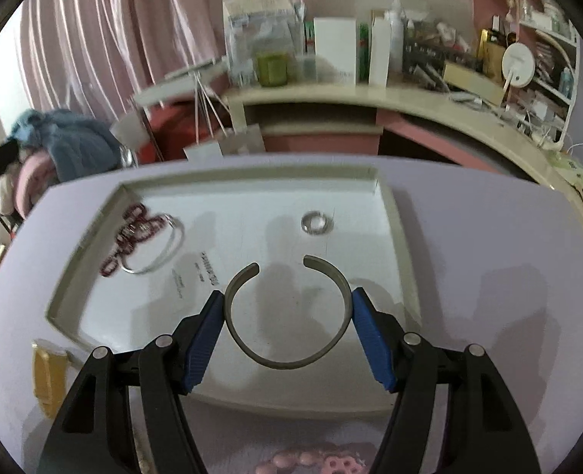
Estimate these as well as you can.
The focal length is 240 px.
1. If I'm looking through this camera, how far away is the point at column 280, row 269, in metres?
Roughly 0.172 metres.
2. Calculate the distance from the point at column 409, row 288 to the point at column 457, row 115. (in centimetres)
The distance is about 52.7 centimetres.
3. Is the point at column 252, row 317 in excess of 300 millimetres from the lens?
No.
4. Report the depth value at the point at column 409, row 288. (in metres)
It's about 0.132 metres away.
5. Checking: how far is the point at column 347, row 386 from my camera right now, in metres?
The point at column 347, row 386 sits about 0.115 metres away.
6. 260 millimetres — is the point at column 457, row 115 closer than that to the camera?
No.
